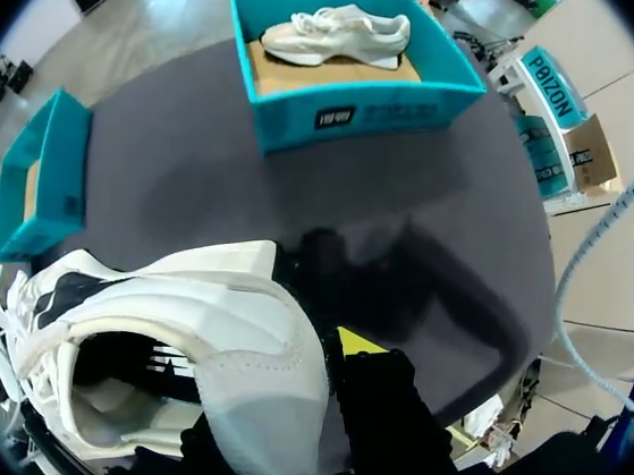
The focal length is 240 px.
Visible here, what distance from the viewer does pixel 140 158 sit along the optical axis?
33.4 cm

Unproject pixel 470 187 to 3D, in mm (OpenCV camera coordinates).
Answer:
(302, -100, 395)

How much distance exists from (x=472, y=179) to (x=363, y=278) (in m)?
0.30

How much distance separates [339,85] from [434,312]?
37.7 cm

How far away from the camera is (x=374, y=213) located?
368 millimetres

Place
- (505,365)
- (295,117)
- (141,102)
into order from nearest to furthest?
(295,117), (141,102), (505,365)

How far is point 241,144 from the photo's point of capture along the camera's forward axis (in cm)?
35.6

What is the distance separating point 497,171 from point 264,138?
1.604 ft

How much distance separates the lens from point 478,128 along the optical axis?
41.5 centimetres

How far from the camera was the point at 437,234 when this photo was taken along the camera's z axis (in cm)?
37.7

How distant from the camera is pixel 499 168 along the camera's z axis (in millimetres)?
412

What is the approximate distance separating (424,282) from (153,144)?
1.774ft

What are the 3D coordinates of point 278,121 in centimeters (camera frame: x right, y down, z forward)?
(-4.9, -14.8, 27.6)

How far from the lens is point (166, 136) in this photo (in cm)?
34.2

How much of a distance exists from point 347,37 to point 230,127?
26.2 centimetres

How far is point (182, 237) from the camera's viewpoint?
333 millimetres

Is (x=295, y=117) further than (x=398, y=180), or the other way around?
(x=398, y=180)

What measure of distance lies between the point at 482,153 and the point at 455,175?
0.386ft

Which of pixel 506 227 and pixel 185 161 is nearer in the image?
pixel 185 161

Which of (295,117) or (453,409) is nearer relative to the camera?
(295,117)

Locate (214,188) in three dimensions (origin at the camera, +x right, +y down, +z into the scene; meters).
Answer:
(-0.160, -0.077, 0.345)

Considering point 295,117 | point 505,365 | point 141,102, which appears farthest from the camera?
point 505,365

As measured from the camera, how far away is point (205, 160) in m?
0.35
